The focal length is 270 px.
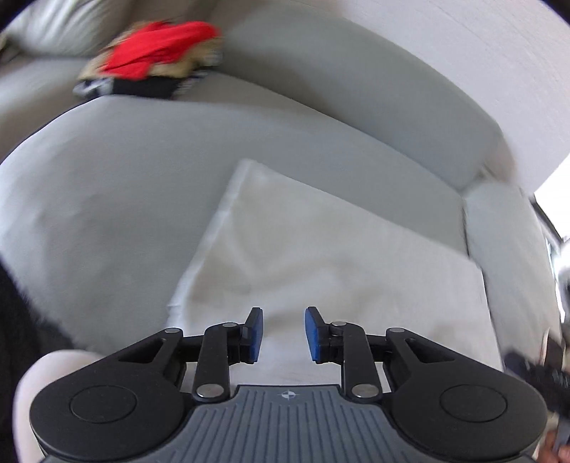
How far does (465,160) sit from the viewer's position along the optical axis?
1.820 ft

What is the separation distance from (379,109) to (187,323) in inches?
24.06

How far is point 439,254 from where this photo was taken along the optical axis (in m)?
0.370

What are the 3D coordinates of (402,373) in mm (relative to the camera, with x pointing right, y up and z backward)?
(35, -39, -71)

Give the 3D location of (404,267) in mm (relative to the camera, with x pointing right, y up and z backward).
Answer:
(147, -23, -317)

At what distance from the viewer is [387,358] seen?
88 millimetres

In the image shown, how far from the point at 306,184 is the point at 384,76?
0.425 metres

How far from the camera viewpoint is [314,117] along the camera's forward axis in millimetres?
498

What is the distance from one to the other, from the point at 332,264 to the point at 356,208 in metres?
0.125

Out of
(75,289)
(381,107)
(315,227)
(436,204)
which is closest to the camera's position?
(75,289)

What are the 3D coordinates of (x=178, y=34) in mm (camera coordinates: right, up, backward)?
(-205, 393, -332)

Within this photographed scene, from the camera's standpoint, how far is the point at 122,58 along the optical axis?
0.334 m

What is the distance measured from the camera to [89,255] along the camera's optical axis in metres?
0.177

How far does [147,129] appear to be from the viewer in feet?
1.015

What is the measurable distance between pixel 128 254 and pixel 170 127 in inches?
9.25

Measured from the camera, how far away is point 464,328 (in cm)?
28.2

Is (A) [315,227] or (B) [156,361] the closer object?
(B) [156,361]

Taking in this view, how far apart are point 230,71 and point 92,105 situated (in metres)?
0.365

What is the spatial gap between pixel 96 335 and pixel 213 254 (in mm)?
122

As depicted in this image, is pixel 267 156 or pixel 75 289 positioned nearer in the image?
pixel 75 289

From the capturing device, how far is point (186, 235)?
219 mm

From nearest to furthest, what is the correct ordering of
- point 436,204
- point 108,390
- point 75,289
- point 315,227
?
point 108,390, point 75,289, point 315,227, point 436,204

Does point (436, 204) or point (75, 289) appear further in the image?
point (436, 204)
